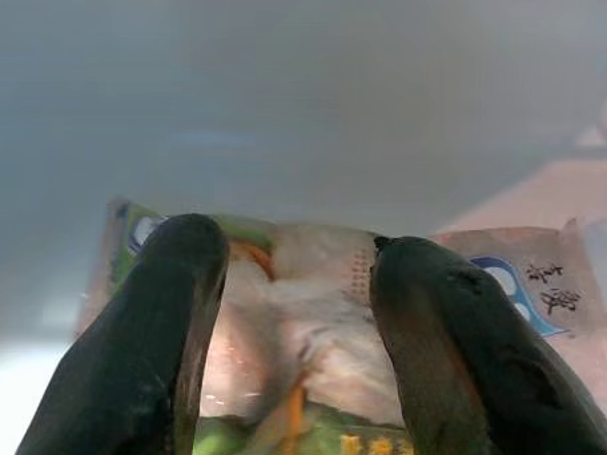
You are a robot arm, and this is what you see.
Query: whether the spot at pixel (574, 305) is farther from the viewer than the spot at pixel (419, 431)
(A) No (B) Yes
Result: B
Query: The spot at pixel (605, 303) or the spot at pixel (521, 369), farther from camera?
(A) the spot at pixel (605, 303) (B) the spot at pixel (521, 369)
Result: A
Query: How far away from the viewer does the spot at pixel (443, 403) sit?
(A) 2.9 inches (B) 1.3 inches
Result: A
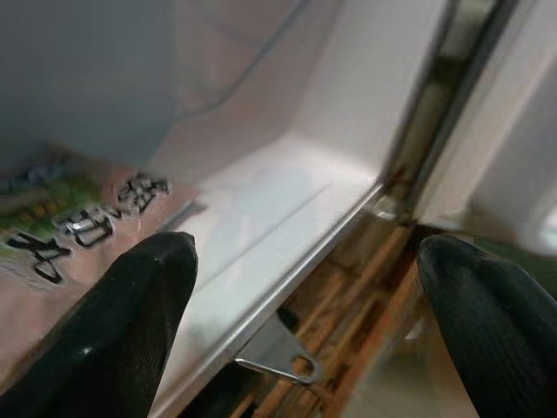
Query: whether the spot at pixel (199, 100) is farther from the viewer than the spot at pixel (314, 380)
(A) Yes (B) No
Result: A
Query: The spot at pixel (29, 174) or the spot at pixel (189, 395), farther from camera?
(A) the spot at pixel (29, 174) (B) the spot at pixel (189, 395)
Result: A
Query: How far away from the viewer does the spot at pixel (294, 217) sit?
(A) 6.5 inches (B) 17.3 inches (C) 4.0 inches (D) 10.6 inches
Result: D
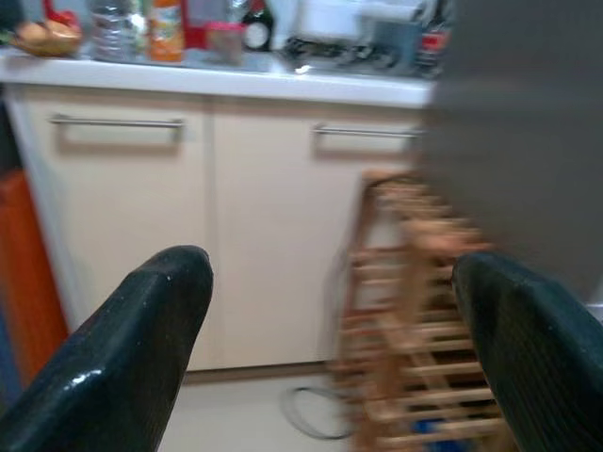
Query: whether the spot at pixel (349, 123) is farther from the viewer than the spot at pixel (468, 264)
(A) Yes (B) No
Result: A
Query: The spot at pixel (342, 130) or the spot at pixel (363, 360), farther from camera?
(A) the spot at pixel (363, 360) (B) the spot at pixel (342, 130)
Result: A
Query: How far away from the viewer does the spot at pixel (291, 342) sit?
(A) 16.6 inches (B) 36.2 inches
Result: B
